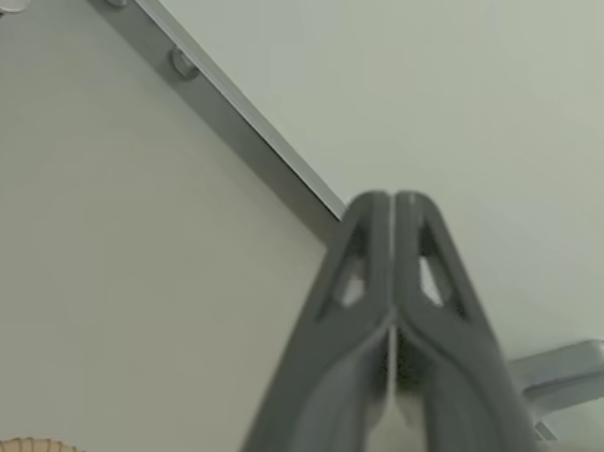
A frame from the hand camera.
So how far away from us is the surface at (x=87, y=192) in this picture? Answer in centimeters. The surface at (x=87, y=192) sits about 65.3 centimeters away.
how much farther is the surface at (x=274, y=9) compared to the surface at (x=44, y=386)
Answer in centimeters. 9.0 centimeters, approximately.
Depth estimate for the surface at (x=193, y=395), please. Answer in centimeters. Around 67.1 centimeters.
